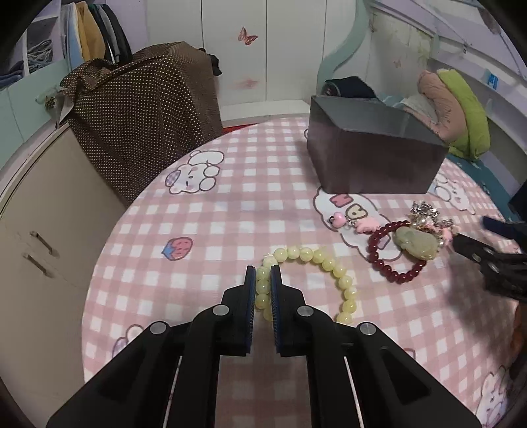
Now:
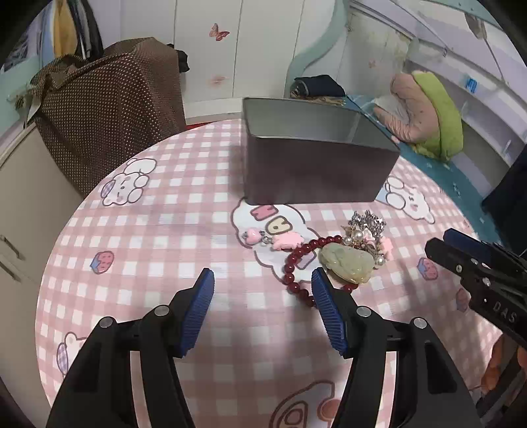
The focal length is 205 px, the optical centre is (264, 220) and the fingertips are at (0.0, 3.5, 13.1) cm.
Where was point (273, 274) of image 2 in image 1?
[359, 254]
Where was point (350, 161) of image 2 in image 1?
[412, 155]
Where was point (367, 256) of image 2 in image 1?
[432, 238]
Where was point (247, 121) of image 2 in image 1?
[326, 116]
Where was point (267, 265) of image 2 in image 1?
[353, 246]
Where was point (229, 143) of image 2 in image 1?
[292, 139]
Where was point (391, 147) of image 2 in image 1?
[441, 144]
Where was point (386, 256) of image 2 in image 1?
[444, 239]
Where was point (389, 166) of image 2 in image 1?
[440, 161]
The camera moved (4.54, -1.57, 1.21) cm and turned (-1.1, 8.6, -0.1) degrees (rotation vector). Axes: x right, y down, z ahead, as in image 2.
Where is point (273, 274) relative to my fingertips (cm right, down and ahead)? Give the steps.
Match in image 1: (359, 254)
Lens distortion: too large to triangulate
Depth by eye ≈ 14.5 cm
Right of the camera = (x - centre x) · depth / focal length = (273 - 264) · 14.5 / 205 = 0.6 cm
Down from the camera = (y - centre y) · depth / focal length = (274 - 220) · 14.5 / 205 = 3.8 cm
Offset = (right, down, depth) - fingertips = (0.6, 3.8, 14.5) - (0.0, 3.5, 13.1) = (0.6, 0.3, 1.4) cm
If I closed now, would that point be between the fingertips? maybe
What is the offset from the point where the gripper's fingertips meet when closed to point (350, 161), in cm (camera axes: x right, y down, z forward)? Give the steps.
Match in image 1: (412, 155)
Lens distortion: too large to triangulate
Depth by eye ≈ 15.7 cm
Right of the camera ≈ 7.2 cm
Down from the camera ≈ -5.0 cm
Offset = (right, down, depth) - fingertips = (7.2, -5.0, 15.7) - (0.0, 3.5, 13.1) = (7.2, -8.5, 2.6) cm
If I closed now, would that point be between the fingertips? no
